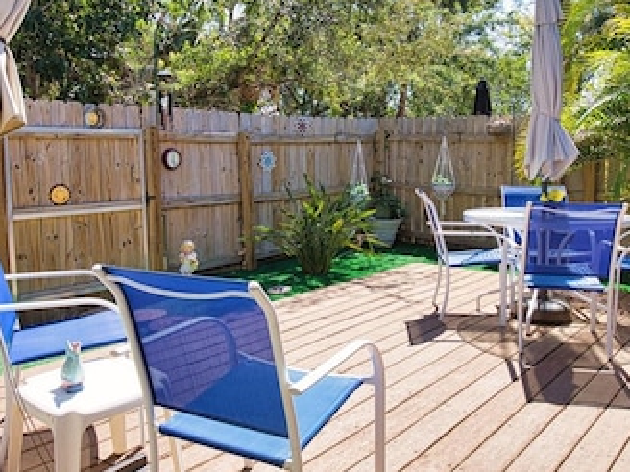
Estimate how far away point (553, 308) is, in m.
4.38
